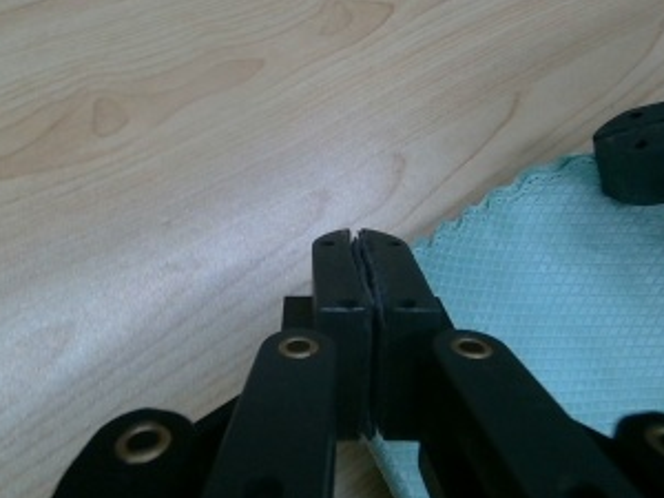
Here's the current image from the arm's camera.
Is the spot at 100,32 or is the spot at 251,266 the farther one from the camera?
The spot at 100,32
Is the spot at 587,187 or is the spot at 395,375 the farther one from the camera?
The spot at 587,187
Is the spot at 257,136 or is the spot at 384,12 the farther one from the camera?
The spot at 384,12
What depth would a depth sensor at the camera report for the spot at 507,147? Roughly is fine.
Around 183 millimeters
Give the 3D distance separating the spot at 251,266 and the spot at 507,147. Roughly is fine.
Around 108 millimeters
